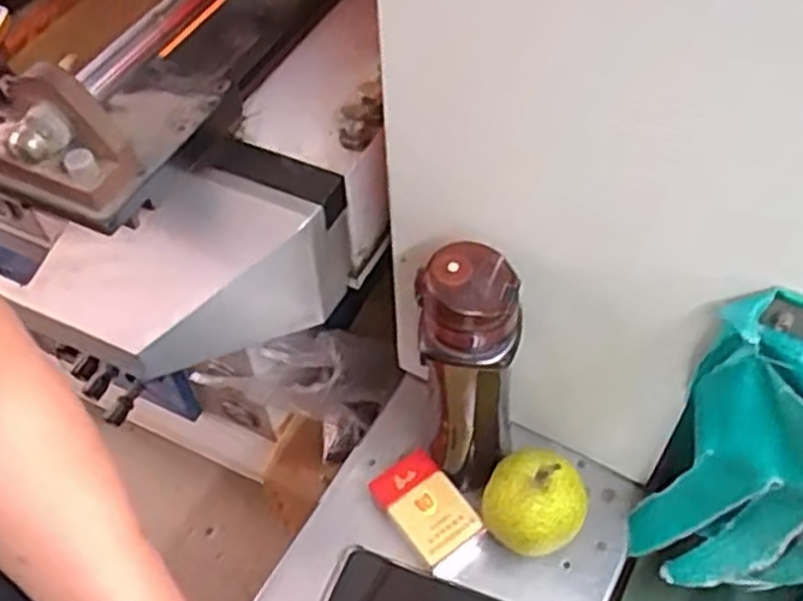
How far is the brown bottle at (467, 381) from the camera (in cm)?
59.9
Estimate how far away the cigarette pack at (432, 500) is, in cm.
65.0
